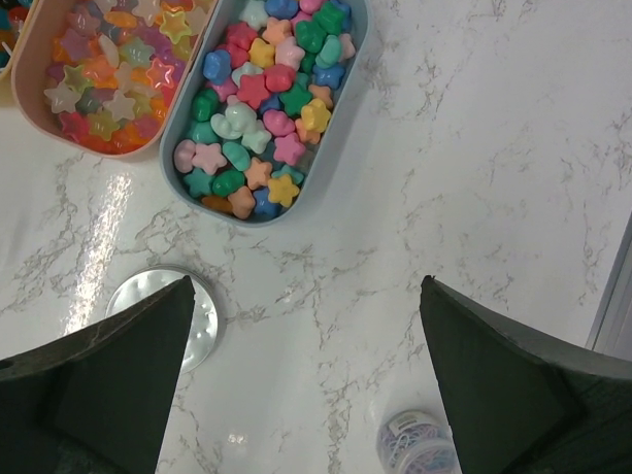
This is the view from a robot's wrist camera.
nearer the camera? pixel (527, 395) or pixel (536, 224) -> pixel (527, 395)
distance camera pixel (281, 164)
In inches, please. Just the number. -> 11.9
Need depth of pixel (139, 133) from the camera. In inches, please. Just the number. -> 11.3
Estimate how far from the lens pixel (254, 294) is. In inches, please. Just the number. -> 12.6
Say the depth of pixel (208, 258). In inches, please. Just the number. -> 12.4
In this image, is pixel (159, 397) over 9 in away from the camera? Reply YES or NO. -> NO
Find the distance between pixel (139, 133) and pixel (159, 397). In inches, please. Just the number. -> 8.9
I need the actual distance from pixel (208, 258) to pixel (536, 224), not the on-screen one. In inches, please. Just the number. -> 10.8
